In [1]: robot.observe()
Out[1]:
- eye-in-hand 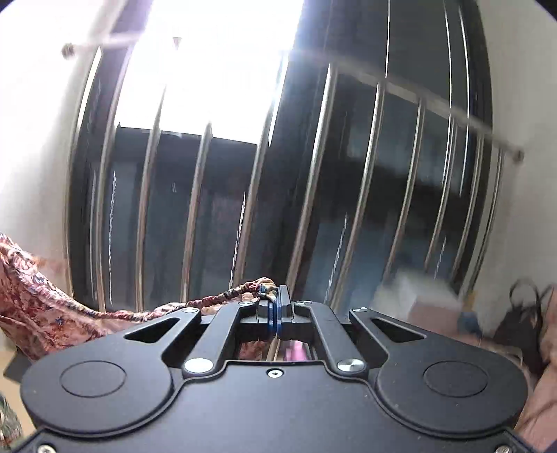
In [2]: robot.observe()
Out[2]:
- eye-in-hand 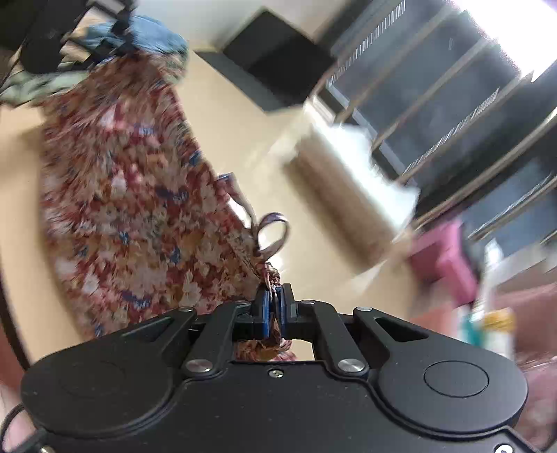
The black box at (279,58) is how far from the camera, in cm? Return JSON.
{"estimate_cm": 58.2}
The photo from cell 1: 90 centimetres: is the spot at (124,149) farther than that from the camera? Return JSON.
{"estimate": false}
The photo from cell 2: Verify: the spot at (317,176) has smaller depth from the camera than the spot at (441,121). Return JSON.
{"estimate": true}
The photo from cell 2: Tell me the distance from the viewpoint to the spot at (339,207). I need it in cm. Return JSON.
{"estimate_cm": 44.9}
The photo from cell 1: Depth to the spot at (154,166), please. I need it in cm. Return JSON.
{"estimate_cm": 57.2}
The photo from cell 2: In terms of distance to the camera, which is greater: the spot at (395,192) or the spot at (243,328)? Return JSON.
{"estimate": "spot at (395,192)"}
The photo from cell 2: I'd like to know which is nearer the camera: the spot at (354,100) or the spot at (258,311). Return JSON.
{"estimate": "spot at (258,311)"}
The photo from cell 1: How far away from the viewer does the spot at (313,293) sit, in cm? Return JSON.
{"estimate_cm": 69.1}
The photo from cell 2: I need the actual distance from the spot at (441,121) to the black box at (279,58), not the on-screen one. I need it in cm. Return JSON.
{"estimate_cm": 46.4}
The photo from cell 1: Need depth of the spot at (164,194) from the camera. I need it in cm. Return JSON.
{"estimate_cm": 59.3}
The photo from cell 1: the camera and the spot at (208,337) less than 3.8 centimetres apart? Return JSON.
{"estimate": false}
